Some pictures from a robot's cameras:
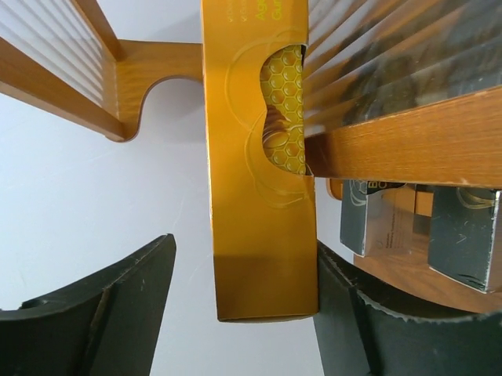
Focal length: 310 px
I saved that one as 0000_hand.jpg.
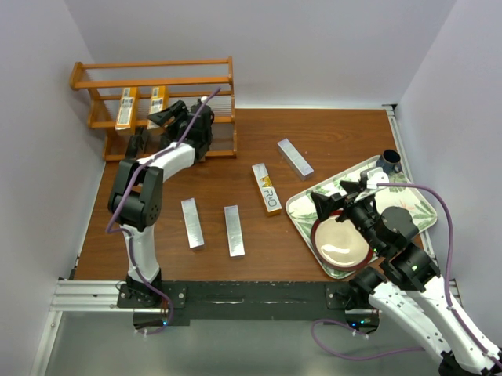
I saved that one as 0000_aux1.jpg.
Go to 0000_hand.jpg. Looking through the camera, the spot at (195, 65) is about 34.3 cm away.
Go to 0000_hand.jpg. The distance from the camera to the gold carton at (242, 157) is 10.6 cm.
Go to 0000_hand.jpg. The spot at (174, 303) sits 40.3 cm from the camera.
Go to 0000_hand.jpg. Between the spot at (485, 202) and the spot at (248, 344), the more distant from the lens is the spot at (248, 344).
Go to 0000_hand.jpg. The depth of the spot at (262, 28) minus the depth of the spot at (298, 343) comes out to -34.3 cm.
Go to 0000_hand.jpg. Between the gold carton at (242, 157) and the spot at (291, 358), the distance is 43.3 cm.
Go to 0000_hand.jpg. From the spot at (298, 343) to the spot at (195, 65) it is 40.1 cm.
